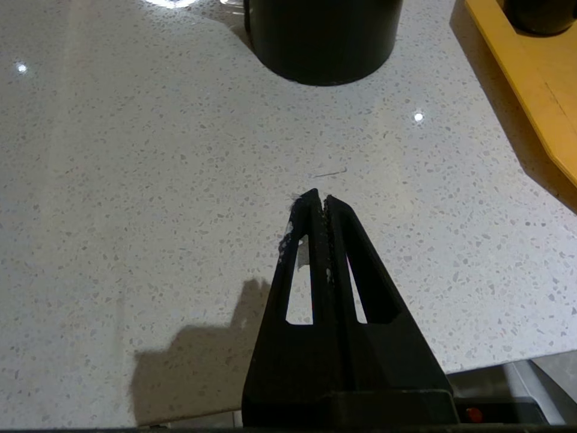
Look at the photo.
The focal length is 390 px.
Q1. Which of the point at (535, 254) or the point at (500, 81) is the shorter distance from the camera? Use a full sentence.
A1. Of the point at (535, 254) and the point at (500, 81), the camera is closer to the point at (535, 254).

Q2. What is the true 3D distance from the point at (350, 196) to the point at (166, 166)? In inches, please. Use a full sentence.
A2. The segment joining the point at (350, 196) and the point at (166, 166) has a length of 6 in.

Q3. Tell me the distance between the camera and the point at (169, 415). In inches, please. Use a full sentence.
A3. From the lens, the point at (169, 415) is about 9 in away.

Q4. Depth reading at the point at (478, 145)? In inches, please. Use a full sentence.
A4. Looking through the camera, the point at (478, 145) is about 12 in away.

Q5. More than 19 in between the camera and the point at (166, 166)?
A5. no

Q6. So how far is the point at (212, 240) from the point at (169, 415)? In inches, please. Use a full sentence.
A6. The point at (169, 415) lies at a distance from the point at (212, 240) of about 4 in.

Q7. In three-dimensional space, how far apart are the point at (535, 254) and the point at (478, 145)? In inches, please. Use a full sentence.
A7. The vector from the point at (535, 254) to the point at (478, 145) has a length of 4 in.

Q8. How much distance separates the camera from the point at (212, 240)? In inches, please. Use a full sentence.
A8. Looking through the camera, the point at (212, 240) is about 11 in away.

